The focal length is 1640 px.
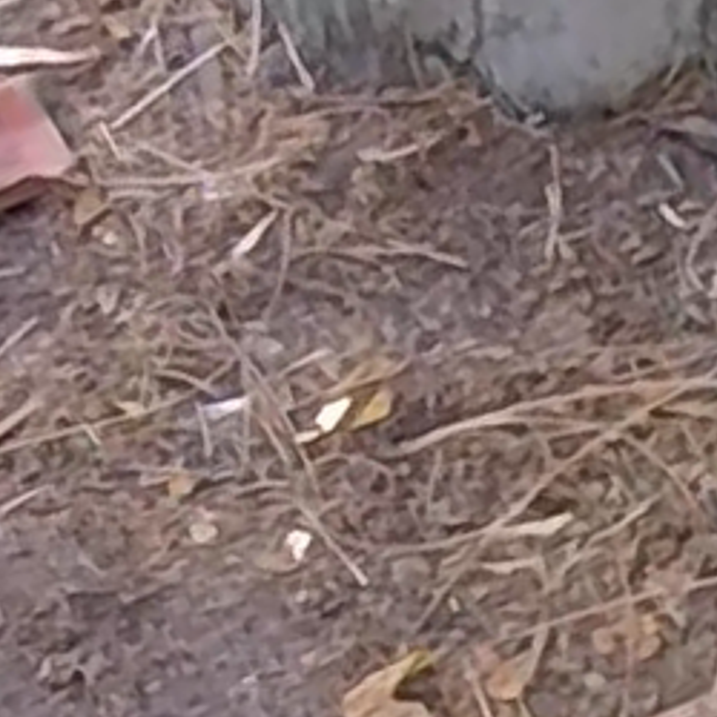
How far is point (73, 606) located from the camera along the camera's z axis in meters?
1.134

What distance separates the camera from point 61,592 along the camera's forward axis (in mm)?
1141

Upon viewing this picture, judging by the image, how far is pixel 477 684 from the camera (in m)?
1.050

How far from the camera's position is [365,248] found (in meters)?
1.323

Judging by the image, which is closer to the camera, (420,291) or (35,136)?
(420,291)

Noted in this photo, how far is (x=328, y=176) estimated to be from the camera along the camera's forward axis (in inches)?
54.60

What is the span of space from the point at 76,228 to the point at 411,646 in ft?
1.792

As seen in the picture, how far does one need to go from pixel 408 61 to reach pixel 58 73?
0.411 meters

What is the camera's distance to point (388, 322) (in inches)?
50.08

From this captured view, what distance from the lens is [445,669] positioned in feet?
3.483

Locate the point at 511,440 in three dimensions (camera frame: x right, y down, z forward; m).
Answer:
(0.109, 0.059, 1.176)

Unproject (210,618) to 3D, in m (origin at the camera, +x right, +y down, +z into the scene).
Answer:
(-0.102, 0.179, 1.119)

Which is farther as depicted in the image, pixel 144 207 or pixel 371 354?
pixel 144 207

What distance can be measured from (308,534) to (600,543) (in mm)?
203

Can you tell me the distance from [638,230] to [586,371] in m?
0.128

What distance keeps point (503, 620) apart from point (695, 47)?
577 mm

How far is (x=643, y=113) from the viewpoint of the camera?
1372 millimetres

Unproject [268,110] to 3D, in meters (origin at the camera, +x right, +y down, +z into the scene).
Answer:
(-0.081, -0.220, 1.482)

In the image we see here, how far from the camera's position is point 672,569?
3.536 ft

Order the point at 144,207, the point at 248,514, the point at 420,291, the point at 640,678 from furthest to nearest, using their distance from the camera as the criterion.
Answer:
1. the point at 144,207
2. the point at 420,291
3. the point at 248,514
4. the point at 640,678

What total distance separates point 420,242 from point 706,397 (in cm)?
27.4

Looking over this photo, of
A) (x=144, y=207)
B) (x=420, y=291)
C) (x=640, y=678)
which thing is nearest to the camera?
(x=640, y=678)
